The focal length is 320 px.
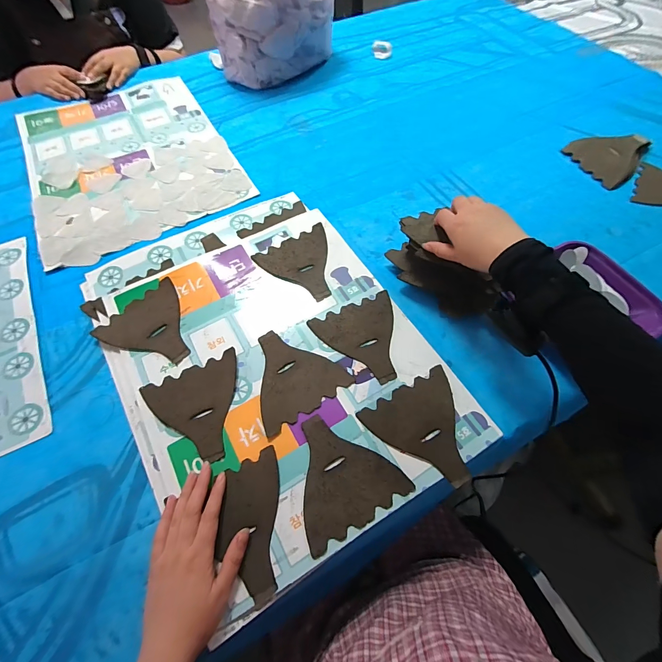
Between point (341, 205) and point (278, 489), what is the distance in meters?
0.484

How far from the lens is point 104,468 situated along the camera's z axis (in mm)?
393

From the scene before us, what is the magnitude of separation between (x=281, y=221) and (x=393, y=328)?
0.282 m

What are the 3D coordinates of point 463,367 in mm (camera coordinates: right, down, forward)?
(186, 51, 456)

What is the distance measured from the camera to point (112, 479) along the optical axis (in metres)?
0.389

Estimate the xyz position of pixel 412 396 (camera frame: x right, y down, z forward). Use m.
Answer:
(0.108, 0.086, 0.430)

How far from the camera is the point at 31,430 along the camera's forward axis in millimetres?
416

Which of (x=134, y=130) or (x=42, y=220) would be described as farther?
(x=134, y=130)

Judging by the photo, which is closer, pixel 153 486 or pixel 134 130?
pixel 153 486

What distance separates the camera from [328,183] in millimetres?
635

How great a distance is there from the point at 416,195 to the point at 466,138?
210 mm

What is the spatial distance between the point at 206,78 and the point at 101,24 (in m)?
0.343

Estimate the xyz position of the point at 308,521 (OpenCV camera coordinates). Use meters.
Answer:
(-0.025, 0.214, 0.364)

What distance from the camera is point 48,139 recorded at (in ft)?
2.307

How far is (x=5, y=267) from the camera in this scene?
1.757 ft

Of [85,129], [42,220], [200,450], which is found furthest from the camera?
[85,129]

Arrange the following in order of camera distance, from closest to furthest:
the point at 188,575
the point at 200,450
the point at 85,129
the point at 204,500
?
the point at 188,575 → the point at 204,500 → the point at 200,450 → the point at 85,129

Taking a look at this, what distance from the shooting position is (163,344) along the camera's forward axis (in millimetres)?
471

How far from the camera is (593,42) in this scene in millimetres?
872

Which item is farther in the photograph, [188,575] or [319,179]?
[319,179]

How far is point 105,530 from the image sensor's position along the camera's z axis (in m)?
0.364

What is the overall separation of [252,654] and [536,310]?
574 millimetres

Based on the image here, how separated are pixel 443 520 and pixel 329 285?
432mm
